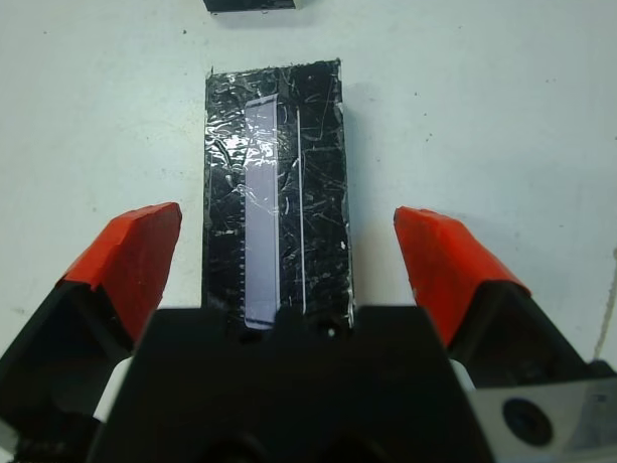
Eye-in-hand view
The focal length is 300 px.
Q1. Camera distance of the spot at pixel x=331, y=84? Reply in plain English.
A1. It's roughly 11.6 cm from the lens.

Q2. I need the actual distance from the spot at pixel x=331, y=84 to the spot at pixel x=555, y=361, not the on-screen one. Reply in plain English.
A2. Close to 10.6 cm.

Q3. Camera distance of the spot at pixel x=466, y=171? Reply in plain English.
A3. It's about 13.6 cm away.

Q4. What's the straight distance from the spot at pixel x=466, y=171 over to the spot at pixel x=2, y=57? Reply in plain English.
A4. I get 25.7 cm.

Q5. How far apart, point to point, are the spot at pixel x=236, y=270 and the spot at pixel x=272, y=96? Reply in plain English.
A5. 6.8 cm or so.

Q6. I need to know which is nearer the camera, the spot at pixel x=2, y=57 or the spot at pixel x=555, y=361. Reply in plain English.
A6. The spot at pixel x=555, y=361 is closer.

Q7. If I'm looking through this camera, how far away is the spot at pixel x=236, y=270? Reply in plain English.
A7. Looks like 10.6 cm.

